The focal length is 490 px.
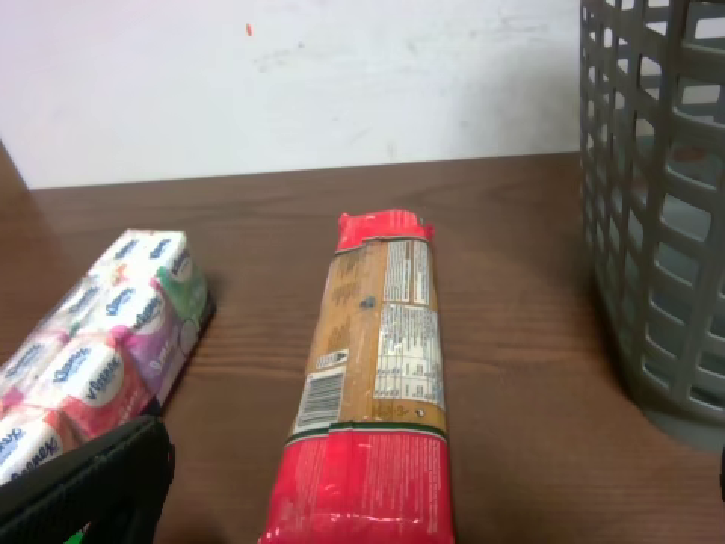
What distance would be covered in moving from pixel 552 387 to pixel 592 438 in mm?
42

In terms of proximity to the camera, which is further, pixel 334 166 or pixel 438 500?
pixel 334 166

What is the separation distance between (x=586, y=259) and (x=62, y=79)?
2.076ft

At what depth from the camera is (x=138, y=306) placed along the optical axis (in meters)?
0.320

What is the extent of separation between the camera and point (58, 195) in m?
0.681

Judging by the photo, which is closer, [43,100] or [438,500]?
[438,500]

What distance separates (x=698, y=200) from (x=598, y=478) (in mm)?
156

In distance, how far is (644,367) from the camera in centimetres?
26.1

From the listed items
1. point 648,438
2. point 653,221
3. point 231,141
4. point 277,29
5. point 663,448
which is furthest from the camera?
point 231,141

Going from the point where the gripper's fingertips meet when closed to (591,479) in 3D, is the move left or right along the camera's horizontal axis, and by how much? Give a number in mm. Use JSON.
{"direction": "right", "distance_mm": 114}

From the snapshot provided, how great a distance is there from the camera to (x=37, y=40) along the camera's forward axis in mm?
598

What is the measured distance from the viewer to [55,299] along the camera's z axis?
468 millimetres

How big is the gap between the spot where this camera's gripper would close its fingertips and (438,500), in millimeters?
157

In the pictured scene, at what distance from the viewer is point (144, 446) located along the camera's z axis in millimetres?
91

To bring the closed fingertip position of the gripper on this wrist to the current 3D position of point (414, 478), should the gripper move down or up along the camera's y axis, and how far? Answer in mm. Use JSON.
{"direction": "down", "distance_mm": 66}

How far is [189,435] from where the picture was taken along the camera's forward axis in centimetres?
31.5

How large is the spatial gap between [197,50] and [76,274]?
0.925 feet

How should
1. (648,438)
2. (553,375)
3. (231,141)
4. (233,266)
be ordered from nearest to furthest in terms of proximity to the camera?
(648,438) → (553,375) → (233,266) → (231,141)

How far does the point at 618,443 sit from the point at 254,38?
0.536m

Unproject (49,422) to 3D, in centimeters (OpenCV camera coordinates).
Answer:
(-14.8, 7.2, 24.5)

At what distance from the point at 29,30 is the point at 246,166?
0.276 m

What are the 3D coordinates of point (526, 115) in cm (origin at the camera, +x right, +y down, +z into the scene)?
(19.6, -18.7, 56.9)

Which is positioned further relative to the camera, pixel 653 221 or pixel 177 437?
pixel 177 437

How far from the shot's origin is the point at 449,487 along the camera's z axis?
24.1 centimetres

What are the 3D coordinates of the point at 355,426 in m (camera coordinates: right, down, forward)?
(-0.003, 0.082, 0.261)

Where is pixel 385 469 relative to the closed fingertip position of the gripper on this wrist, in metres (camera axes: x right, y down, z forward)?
(0.004, 0.063, 0.145)

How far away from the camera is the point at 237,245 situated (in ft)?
1.657
